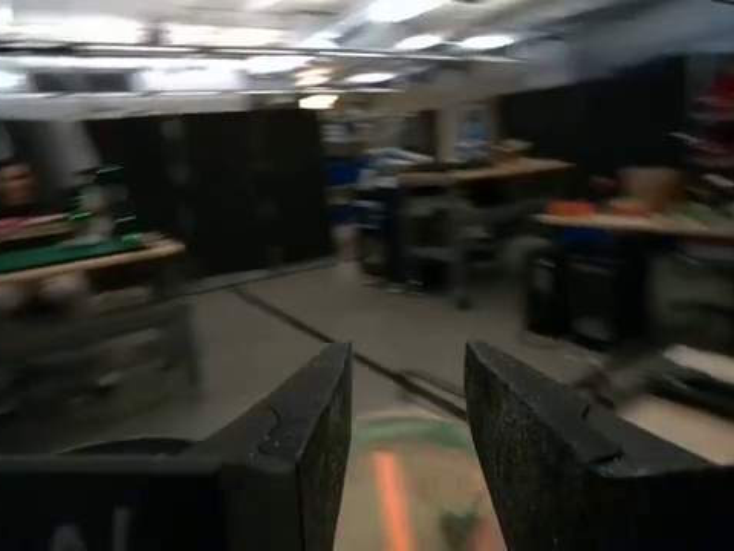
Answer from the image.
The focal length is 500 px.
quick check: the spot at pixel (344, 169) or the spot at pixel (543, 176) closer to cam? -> The spot at pixel (543, 176), I think.
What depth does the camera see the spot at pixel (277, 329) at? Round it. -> Approximately 3.7 meters.
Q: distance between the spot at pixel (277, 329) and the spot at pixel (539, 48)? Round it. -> 4.2 meters or so.
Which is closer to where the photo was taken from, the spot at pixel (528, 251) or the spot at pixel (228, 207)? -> That's the spot at pixel (528, 251).
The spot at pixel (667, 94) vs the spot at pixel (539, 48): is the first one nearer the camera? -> Yes
